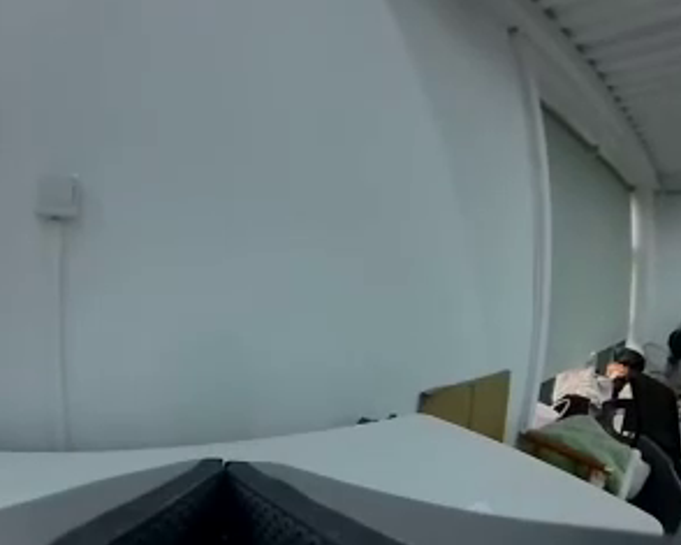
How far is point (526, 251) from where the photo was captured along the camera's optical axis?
5.466 feet

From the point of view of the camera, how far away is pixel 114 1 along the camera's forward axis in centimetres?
57.8

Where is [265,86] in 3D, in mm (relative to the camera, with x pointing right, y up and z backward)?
(-165, 469, -817)

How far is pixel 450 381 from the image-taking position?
4.229 ft

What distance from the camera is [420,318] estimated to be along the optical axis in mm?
1165

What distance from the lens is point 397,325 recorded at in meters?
1.096

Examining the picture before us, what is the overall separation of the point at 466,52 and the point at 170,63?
1262mm

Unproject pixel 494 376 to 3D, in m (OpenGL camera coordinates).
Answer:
(0.664, -0.424, -1.488)

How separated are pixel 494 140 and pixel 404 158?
62.8 cm

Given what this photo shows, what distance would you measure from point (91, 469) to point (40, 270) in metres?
0.399

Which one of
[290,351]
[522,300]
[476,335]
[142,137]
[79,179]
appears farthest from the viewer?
[522,300]

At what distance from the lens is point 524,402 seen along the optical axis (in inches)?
68.00

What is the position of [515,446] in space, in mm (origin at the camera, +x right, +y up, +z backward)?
(938, -853, -1717)

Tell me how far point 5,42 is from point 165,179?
48.0 cm

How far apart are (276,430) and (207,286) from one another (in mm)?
411

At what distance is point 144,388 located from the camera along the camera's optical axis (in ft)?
2.082

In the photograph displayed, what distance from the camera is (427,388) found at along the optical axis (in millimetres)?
1203

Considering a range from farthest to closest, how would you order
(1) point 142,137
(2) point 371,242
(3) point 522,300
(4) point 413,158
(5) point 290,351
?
(3) point 522,300, (4) point 413,158, (2) point 371,242, (5) point 290,351, (1) point 142,137

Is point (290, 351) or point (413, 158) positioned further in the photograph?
point (413, 158)

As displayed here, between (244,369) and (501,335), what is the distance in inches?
46.19

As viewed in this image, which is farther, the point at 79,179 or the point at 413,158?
the point at 413,158

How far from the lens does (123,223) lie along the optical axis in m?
0.613

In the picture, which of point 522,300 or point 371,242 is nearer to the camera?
point 371,242
